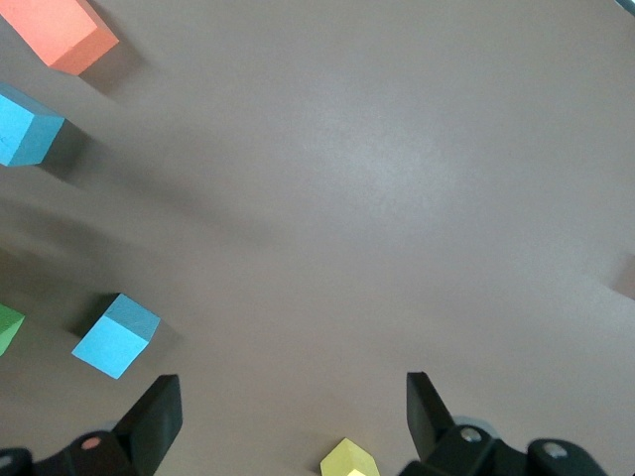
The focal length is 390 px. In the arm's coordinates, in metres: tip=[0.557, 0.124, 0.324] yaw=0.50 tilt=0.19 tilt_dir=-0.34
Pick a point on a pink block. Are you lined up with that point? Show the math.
Pink block: pixel (64, 32)
Going straight down, the gripper lands at: (275, 221)
Error right in the image ≈ -0.185 m
Error up in the image ≈ 0.196 m
Image right, in the arm's axes = (cos(yaw), sin(yaw)) = (cos(0.50), sin(0.50)) = (0.878, 0.479)
Image up, in the arm's axes = (-sin(yaw), cos(yaw)) = (-0.479, 0.878)
Move = error right × image right + error up × image up = -0.185 × (0.878, 0.479) + 0.196 × (-0.479, 0.878) = (-0.256, 0.083) m
Target = tip + move = (0.557, 0.124) + (-0.256, 0.083) = (0.301, 0.207) m
Length of the move = √((-0.256)² + 0.083²) = 0.269 m
Lined up (within 0.02 m)? 0.269 ≥ 0.02, so no
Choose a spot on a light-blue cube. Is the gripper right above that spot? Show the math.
Light-blue cube: pixel (122, 332)
Going straight down, the gripper lands at: (275, 221)
Error right in the image ≈ -0.177 m
Error up in the image ≈ -0.109 m
Image right, in the arm's axes = (cos(yaw), sin(yaw)) = (cos(0.50), sin(0.50)) = (0.878, 0.479)
Image up, in the arm's axes = (-sin(yaw), cos(yaw)) = (-0.479, 0.878)
Move = error right × image right + error up × image up = -0.177 × (0.878, 0.479) + (-0.109) × (-0.479, 0.878) = (-0.103, -0.180) m
Target = tip + move = (0.557, 0.124) + (-0.103, -0.180) = (0.454, -0.056) m
Length of the move = √((-0.103)² + (-0.180)²) = 0.207 m
Lined up (within 0.02 m)? 0.207 ≥ 0.02, so no
